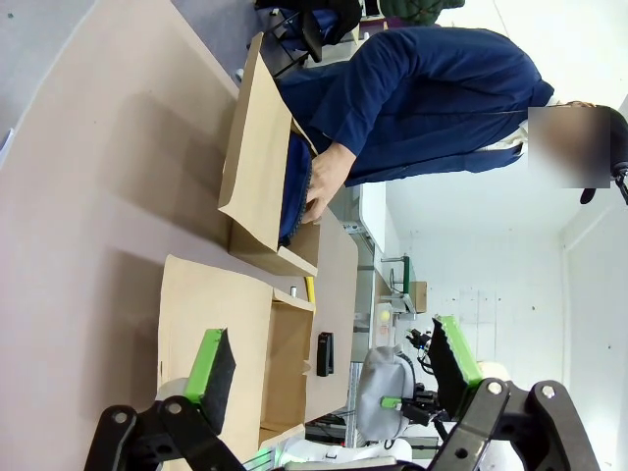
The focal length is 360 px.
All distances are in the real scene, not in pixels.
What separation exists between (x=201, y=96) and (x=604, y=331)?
11.175 ft

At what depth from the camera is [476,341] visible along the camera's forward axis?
10.507 feet

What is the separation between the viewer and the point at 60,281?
0.276 metres

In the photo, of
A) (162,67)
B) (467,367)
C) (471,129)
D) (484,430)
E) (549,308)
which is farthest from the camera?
(549,308)

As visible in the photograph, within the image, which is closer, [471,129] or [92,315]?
[92,315]

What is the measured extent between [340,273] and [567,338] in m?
3.099

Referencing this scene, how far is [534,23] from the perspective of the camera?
69.37 inches

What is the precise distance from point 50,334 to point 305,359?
1.563ft

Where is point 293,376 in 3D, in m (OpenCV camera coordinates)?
(-0.038, 0.259, 0.646)

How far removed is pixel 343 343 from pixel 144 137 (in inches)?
36.87

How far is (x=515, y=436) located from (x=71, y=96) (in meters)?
0.417

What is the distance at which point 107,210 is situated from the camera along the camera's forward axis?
1.095 feet

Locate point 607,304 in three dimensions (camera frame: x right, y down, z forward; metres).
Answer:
(2.564, 0.558, 2.311)

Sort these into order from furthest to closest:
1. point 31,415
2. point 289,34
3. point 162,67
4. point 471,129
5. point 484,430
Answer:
1. point 289,34
2. point 471,129
3. point 162,67
4. point 31,415
5. point 484,430

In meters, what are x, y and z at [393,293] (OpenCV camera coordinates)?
(0.561, 0.372, 2.433)

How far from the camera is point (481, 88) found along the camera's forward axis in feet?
2.113

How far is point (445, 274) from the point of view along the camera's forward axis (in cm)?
356.3

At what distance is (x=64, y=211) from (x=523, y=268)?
12.592ft

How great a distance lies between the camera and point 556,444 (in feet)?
0.229

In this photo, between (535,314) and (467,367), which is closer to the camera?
(467,367)

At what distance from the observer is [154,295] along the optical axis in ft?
1.309

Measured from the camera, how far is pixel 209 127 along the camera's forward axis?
0.502 m

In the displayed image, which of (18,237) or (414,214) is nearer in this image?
(18,237)
